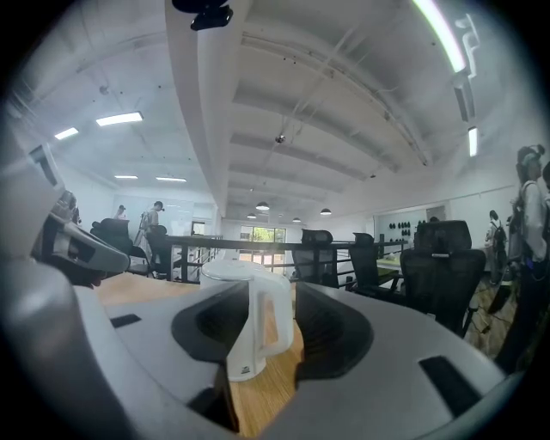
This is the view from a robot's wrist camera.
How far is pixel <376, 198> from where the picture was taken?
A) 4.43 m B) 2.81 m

A

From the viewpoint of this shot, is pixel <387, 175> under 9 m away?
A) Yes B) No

A

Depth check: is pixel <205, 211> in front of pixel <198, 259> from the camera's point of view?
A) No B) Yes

A

